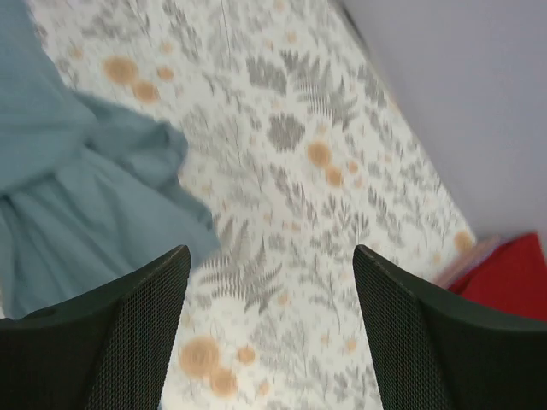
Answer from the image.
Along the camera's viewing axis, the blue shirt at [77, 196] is 0.286 m out.
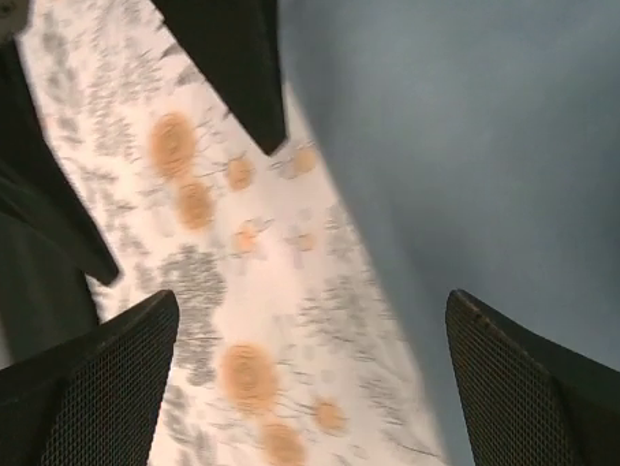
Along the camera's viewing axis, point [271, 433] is 0.296 m out.
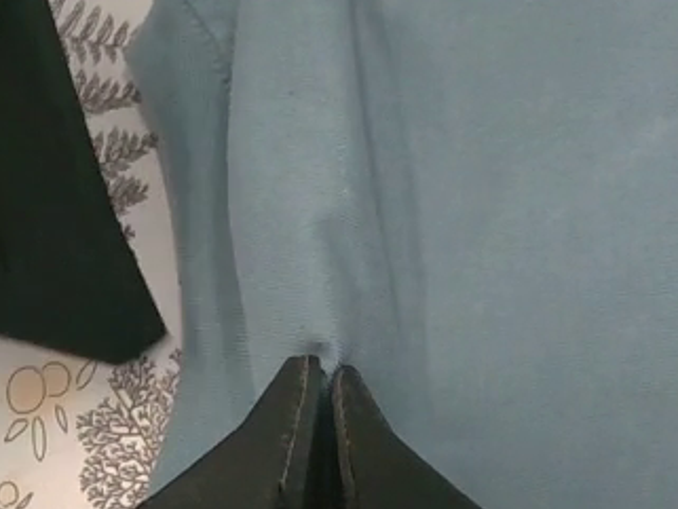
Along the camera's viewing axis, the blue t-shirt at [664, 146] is 0.189 m out.
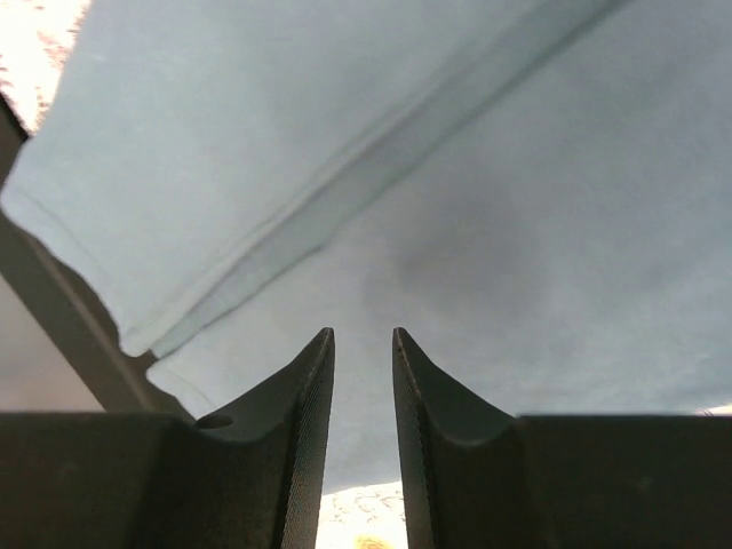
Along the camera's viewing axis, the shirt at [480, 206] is 0.158 m out.
